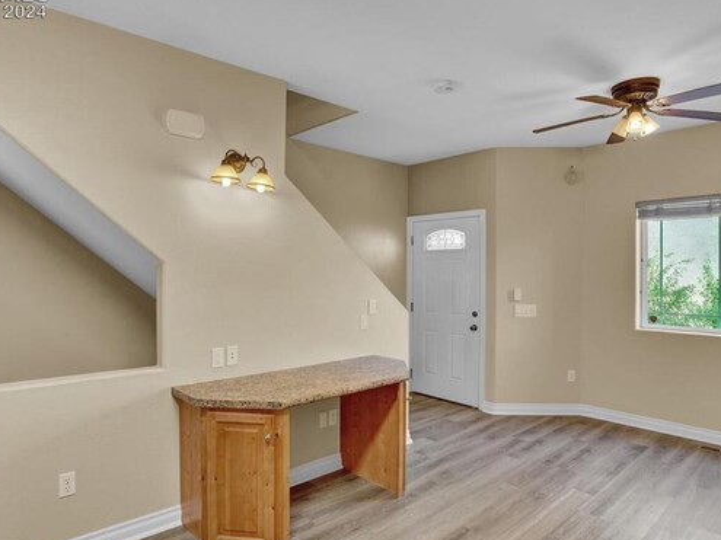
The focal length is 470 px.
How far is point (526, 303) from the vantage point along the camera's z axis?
491cm

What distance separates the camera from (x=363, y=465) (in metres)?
3.33

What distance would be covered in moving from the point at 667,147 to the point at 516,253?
1.58 m

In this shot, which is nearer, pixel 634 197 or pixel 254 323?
pixel 254 323

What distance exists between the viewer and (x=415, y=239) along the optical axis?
18.6ft

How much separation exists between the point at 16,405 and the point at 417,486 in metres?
2.44

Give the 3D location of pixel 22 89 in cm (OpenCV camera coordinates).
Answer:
(-160, -86, 213)

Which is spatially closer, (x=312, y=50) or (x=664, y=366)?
(x=312, y=50)

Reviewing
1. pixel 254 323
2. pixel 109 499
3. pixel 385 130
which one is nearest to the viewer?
pixel 109 499

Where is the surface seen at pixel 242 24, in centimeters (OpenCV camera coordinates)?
(-62, -128, 241)

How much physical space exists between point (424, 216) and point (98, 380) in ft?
13.3

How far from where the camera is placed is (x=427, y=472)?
343cm

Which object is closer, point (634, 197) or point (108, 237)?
point (108, 237)

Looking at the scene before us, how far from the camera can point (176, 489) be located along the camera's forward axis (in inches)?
102

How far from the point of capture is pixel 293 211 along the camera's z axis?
3.15 m

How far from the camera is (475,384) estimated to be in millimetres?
5049

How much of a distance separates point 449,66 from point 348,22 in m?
0.83

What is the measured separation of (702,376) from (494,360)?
5.67 feet

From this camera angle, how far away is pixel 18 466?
208 centimetres

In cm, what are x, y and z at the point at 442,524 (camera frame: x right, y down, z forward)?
(47, 149, 272)

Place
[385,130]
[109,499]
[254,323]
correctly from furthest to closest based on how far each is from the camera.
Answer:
[385,130]
[254,323]
[109,499]

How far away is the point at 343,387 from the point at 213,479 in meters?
0.85

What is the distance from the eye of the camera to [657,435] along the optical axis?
14.3ft
